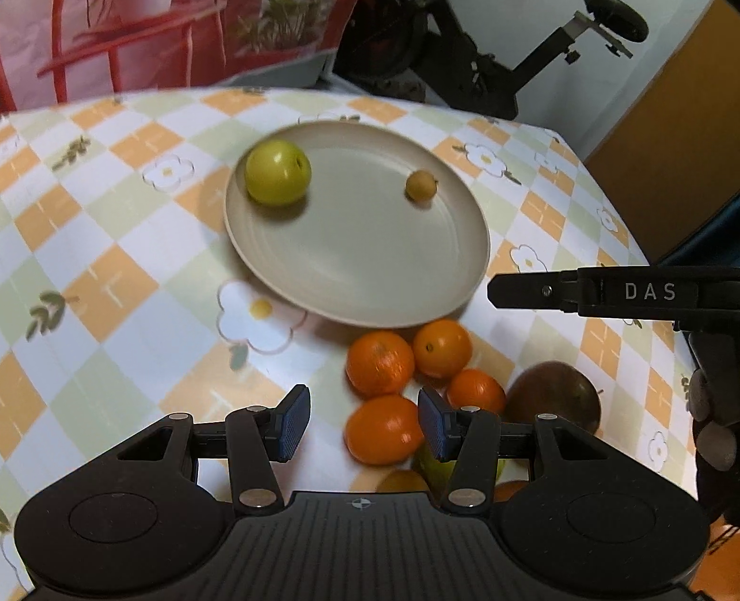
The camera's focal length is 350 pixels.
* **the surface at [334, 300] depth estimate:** 8.8 inches
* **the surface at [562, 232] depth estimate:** 13.7 inches
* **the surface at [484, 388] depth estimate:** 7.7 inches
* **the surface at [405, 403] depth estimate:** 7.1 inches
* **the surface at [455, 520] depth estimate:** 2.1 inches
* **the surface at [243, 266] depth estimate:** 8.7 inches
